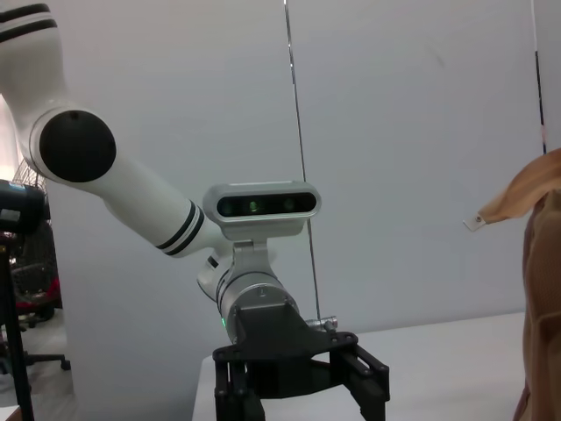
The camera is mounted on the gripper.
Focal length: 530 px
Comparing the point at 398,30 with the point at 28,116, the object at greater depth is the point at 398,30.
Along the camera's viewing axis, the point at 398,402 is 64 cm out.
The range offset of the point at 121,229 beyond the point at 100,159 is 42 cm.
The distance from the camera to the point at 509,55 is 89 cm.
